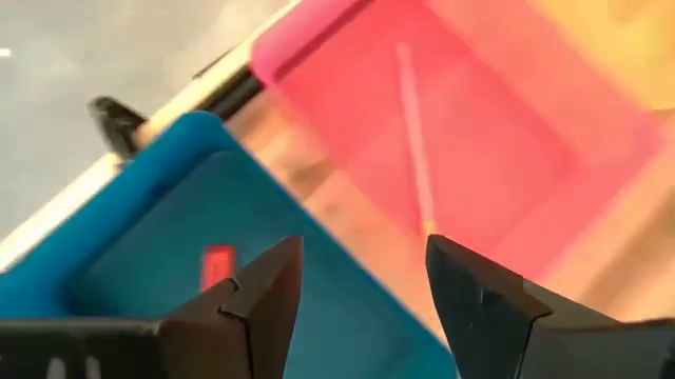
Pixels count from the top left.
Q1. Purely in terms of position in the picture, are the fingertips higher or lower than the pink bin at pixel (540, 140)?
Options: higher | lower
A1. lower

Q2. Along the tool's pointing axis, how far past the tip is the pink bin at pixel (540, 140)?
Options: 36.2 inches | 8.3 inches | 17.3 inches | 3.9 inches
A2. 8.3 inches

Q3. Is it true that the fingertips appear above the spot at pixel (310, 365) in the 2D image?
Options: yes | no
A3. yes

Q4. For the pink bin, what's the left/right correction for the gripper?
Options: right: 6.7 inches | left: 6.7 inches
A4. right: 6.7 inches

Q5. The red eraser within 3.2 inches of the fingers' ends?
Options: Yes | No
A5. No

